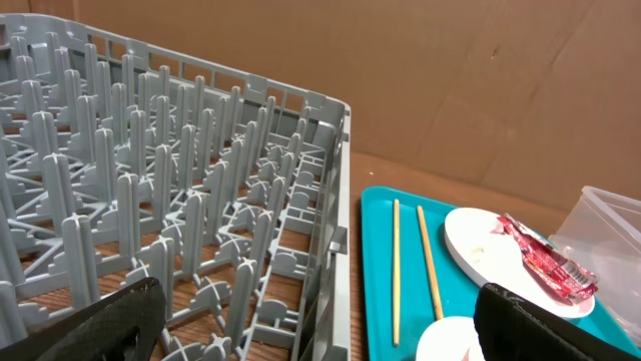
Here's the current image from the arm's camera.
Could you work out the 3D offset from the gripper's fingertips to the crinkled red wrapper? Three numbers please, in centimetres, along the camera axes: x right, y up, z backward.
(30.8, -8.9, -30.5)

